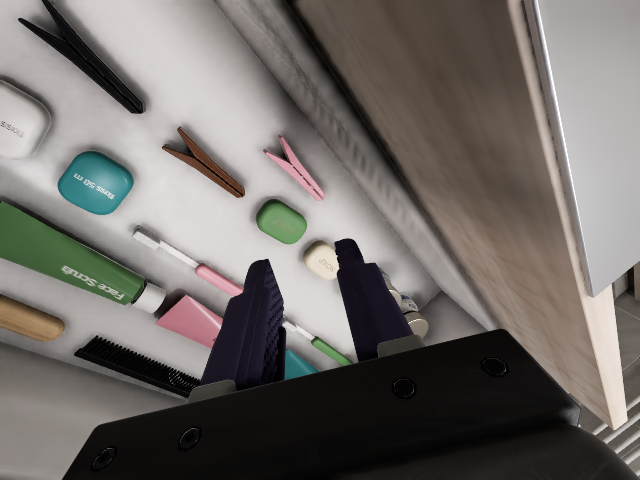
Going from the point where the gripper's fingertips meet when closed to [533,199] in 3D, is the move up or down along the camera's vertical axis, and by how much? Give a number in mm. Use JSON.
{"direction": "up", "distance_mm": 33}

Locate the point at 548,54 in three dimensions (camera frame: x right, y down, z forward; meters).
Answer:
(0.056, -0.045, 0.070)

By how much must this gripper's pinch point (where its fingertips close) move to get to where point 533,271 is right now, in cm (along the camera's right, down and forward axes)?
(12.7, 0.1, 1.1)

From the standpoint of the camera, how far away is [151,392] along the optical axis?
1.232ft

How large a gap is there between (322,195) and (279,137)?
0.075 metres

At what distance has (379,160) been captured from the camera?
210mm

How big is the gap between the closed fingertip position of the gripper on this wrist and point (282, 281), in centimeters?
22.3

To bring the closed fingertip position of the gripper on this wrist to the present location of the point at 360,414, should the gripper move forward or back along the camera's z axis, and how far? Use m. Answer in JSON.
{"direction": "back", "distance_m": 0.099}

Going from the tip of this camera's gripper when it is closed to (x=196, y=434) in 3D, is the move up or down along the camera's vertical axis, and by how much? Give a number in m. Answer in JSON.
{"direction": "down", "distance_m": 0.021}

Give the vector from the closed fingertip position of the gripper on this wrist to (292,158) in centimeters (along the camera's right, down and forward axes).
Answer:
(-2.1, -9.8, 13.3)

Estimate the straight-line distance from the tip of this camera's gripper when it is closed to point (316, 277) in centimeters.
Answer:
23.4

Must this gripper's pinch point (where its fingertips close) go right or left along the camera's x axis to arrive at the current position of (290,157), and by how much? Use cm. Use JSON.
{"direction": "left", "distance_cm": 2.3}

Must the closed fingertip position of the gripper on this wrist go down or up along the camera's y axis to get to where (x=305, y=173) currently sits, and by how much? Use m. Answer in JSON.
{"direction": "up", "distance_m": 0.085}

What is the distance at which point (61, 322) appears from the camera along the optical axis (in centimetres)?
29.6

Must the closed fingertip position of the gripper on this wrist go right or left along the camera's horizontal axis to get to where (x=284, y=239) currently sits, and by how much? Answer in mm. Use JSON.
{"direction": "left", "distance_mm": 33}

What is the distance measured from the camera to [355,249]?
0.132 metres

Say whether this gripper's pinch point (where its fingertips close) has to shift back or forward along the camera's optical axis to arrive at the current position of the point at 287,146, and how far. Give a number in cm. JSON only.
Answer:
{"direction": "forward", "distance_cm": 12.6}

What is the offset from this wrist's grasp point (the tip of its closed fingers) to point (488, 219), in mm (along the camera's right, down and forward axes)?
(99, -28, 7)

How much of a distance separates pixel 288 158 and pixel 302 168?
0.057ft
